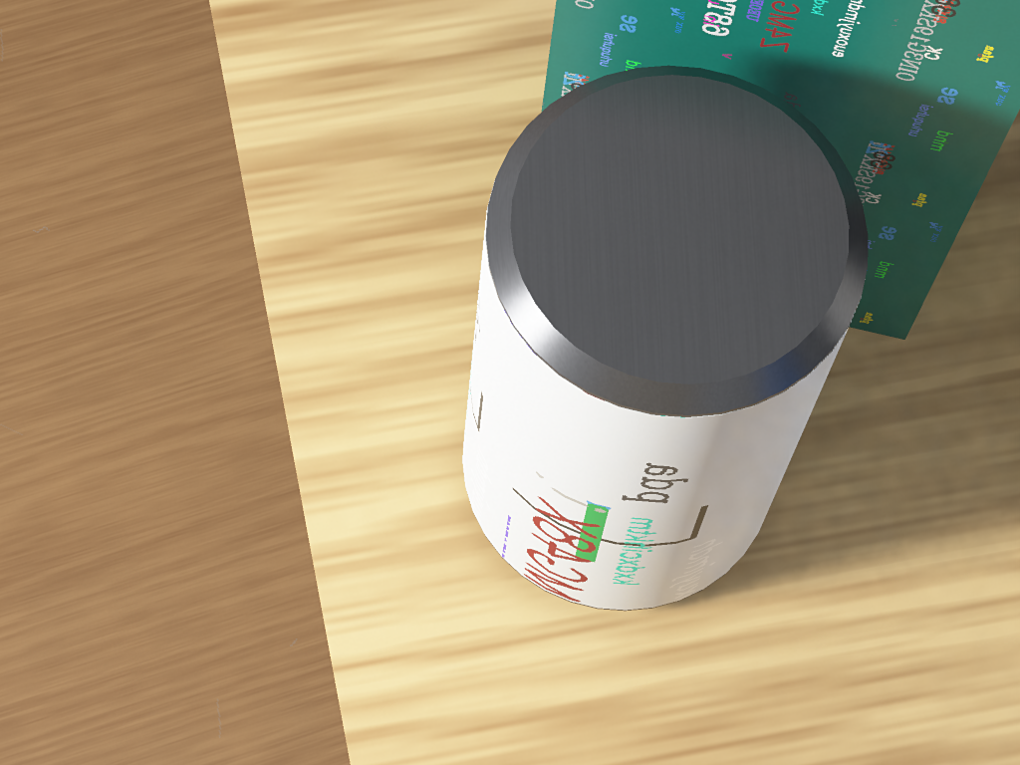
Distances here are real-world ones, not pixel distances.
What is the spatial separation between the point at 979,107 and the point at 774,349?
0.229 feet

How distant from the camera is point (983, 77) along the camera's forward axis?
0.469m

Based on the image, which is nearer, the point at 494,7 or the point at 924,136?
the point at 924,136

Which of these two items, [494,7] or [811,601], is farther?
[494,7]

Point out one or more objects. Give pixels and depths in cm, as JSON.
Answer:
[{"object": "can", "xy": [653, 330], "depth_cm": 44.4}]

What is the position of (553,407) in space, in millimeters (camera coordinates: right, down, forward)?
(8, 4, 459)

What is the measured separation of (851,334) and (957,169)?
0.270ft

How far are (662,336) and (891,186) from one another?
91 millimetres

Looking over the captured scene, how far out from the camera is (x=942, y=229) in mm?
526

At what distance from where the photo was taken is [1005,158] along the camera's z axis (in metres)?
0.596

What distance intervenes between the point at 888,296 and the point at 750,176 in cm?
11.3

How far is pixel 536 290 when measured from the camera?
0.445m

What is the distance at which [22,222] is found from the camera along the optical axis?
4.320ft

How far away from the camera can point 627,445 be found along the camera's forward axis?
0.459 metres

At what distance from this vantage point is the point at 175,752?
1223 millimetres

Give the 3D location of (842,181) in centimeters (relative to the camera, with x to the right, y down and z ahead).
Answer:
(5.7, -3.5, 45.7)

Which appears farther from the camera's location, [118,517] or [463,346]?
[118,517]

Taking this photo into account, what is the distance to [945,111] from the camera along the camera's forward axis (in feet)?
1.585
